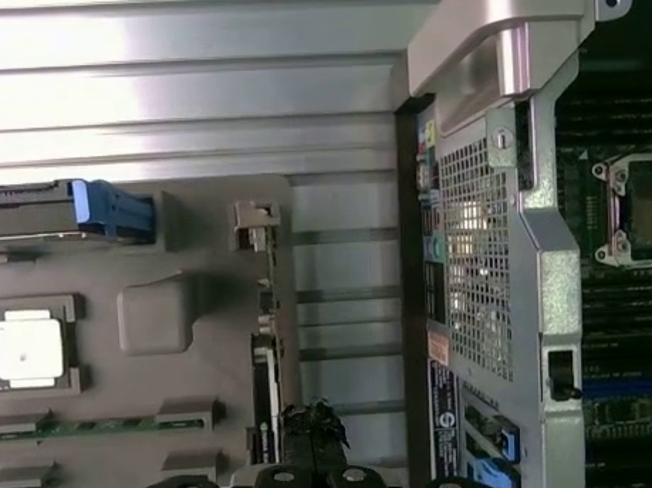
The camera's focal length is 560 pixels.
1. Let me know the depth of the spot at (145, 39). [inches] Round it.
15
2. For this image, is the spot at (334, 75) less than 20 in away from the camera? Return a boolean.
true
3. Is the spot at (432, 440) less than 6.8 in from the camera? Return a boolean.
false
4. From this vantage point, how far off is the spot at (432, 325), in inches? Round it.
14
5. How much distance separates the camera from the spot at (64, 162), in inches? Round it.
14
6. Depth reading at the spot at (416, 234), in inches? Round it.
15
